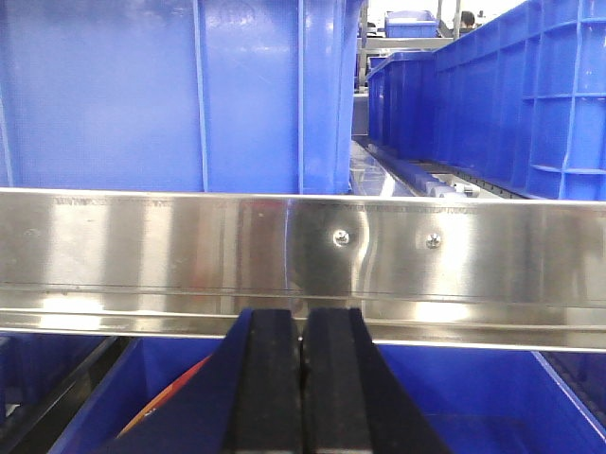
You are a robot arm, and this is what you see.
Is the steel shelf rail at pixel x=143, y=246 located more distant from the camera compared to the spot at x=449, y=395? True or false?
False.
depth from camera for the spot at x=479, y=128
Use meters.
Looks like 0.522 meters.
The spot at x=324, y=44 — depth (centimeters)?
Approximately 28.9 centimeters.
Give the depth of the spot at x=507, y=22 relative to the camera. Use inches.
It's about 17.2 inches away.
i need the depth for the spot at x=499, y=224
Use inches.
Roughly 11.1 inches.
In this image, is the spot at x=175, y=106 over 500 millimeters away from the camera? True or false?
False.
